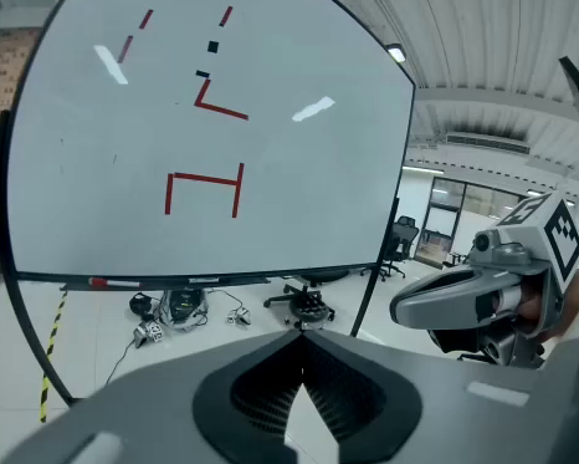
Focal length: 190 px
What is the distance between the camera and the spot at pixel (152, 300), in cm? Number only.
143.3
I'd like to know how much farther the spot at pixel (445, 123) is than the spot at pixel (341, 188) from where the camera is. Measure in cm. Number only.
184.1
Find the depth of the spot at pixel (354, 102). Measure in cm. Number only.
51.5
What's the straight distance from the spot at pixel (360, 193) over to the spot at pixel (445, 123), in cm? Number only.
349.7
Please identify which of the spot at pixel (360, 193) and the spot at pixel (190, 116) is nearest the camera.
spot at pixel (190, 116)
